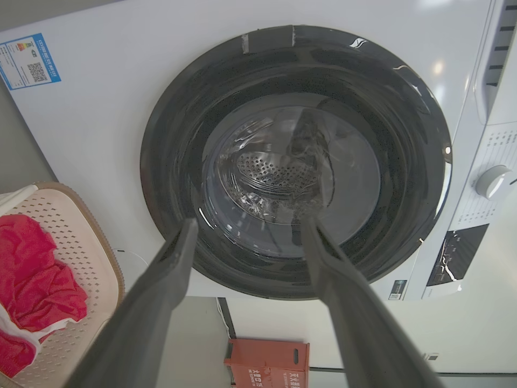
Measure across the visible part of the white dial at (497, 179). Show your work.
Physical span ~ 5.4 cm
Edges: (486, 197), (506, 167)
Apparent span = sqrt((506 - 486)**2 + (197 - 167)**2) = 36 px
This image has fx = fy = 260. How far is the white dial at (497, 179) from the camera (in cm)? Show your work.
Distance = focal length * physical span / apparent span = 260 * 5.4 / 36 = 39.0 cm
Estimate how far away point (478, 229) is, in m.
0.460
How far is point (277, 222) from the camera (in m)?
0.532
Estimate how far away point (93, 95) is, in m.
0.411
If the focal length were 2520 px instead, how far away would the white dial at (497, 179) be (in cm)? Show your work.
Distance = focal length * physical span / apparent span = 2520 * 5.4 / 36 = 378.0 cm
